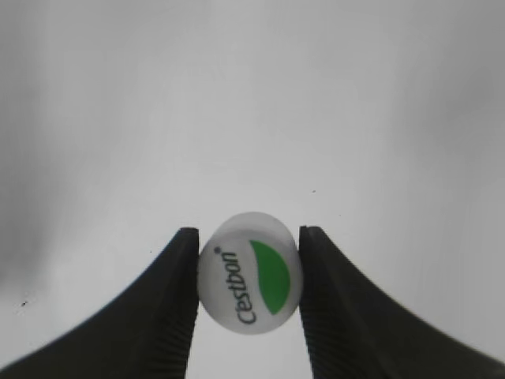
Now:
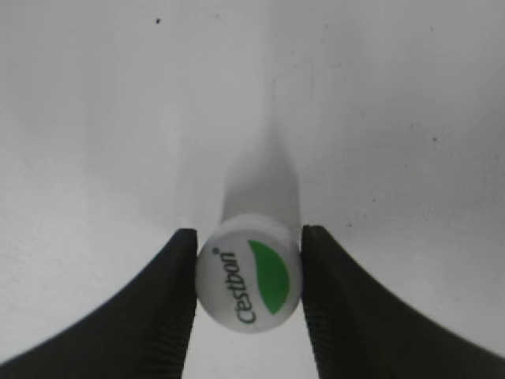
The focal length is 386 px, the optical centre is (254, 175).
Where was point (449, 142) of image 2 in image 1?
[426, 159]
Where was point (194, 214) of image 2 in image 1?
[272, 192]
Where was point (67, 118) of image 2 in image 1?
[203, 131]
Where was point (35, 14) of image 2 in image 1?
[194, 71]
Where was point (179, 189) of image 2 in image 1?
[264, 177]
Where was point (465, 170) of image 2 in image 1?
[435, 176]
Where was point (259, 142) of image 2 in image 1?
[315, 152]
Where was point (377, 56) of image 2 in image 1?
[387, 108]
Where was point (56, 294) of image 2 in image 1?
hidden
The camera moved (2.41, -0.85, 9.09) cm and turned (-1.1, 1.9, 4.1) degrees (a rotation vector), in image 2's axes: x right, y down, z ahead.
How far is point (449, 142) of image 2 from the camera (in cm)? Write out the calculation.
In image 1: (426, 159)
Lens distortion: small
With the camera's turn undone = (426, 159) rotated by (1.1, -1.9, -4.1) degrees = (409, 140)
Parallax in x = 409 - 449 = -40 px
Pixels from centre = 409 - 254 = 155 px
Depth = (focal length * move right - pixels from centre * move ahead) / parallax = (386 * 2.41 - 155 * 9.09) / (-40) = (930.26 - 1408.95) / (-40) = -478.69 / (-40) = 12.0 cm
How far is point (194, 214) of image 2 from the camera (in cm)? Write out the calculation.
In image 1: (272, 192)
Lens distortion: small
With the camera's turn undone = (272, 192) rotated by (1.1, -1.9, -4.1) degrees = (260, 184)
Parallax in x = 260 - 194 = 66 px
Pixels from centre = 260 - 254 = 6 px
Depth = (focal length * move right - pixels from centre * move ahead) / parallax = (386 * 2.41 - 6 * 9.09) / 66 = (930.26 - 54.54) / 66 = 875.72 / 66 = 13.3 cm
